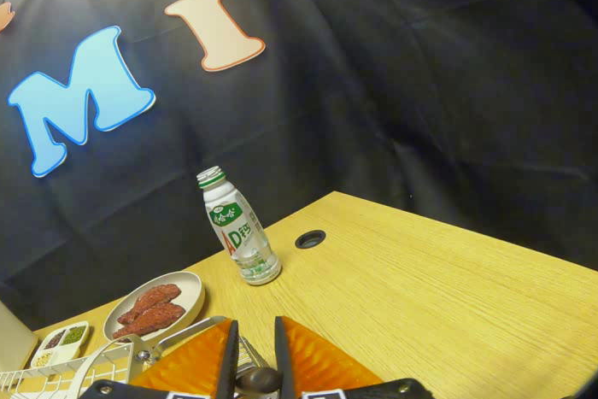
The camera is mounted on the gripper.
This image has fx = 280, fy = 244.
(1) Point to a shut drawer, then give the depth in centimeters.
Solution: The camera can't see the shut drawer from here.
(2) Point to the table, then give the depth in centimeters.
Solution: <455, 319>, 18 centimeters
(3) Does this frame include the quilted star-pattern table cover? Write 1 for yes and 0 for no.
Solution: 0
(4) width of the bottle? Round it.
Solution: I'd say 6 centimeters.
